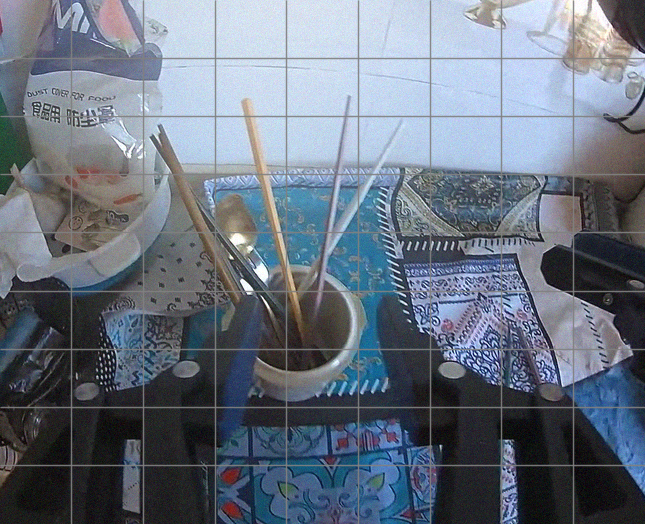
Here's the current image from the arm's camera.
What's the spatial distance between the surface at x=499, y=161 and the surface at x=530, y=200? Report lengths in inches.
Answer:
3.7 inches
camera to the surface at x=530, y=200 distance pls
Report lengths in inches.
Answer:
17.3 inches
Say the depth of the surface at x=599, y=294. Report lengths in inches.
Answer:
4.3 inches
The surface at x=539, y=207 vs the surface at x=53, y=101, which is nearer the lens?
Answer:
The surface at x=53, y=101
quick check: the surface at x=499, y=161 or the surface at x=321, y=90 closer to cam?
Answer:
The surface at x=321, y=90
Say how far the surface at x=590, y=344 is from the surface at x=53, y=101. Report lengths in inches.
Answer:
24.8 inches
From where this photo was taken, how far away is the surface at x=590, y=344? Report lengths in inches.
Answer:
13.4 inches
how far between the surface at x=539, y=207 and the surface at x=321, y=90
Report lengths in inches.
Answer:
14.6 inches
